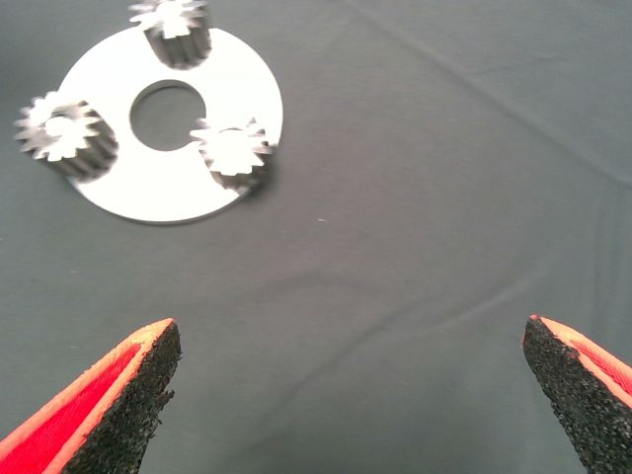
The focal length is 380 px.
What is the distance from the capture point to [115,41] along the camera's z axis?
237 millimetres

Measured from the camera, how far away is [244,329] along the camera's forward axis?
209mm

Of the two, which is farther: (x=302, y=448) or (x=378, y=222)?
(x=378, y=222)

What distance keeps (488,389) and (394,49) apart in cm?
22.3

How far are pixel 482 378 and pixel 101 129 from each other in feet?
0.827

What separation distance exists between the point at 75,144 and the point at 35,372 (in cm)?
12.1

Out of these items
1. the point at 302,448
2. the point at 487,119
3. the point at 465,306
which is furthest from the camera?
the point at 487,119

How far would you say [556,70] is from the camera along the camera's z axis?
26.4 cm

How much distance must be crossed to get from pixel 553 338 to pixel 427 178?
165mm

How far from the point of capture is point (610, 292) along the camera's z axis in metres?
0.230

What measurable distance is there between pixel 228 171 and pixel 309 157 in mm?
60

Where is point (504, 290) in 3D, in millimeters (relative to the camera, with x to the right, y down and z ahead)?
(110, 28, 225)

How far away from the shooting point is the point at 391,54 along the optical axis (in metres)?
0.257

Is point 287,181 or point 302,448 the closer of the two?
point 302,448

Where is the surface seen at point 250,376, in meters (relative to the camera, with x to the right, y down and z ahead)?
(-0.036, 0.071, 0.204)

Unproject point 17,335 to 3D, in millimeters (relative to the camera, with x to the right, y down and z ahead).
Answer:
(-160, 48, 200)

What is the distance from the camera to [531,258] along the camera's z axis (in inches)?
9.09

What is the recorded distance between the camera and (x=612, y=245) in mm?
237

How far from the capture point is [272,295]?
21.4 centimetres

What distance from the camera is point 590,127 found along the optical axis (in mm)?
255

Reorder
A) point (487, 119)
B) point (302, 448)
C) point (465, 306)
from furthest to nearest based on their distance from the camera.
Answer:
1. point (487, 119)
2. point (465, 306)
3. point (302, 448)

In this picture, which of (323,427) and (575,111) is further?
(575,111)

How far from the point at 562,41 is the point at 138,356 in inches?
13.05
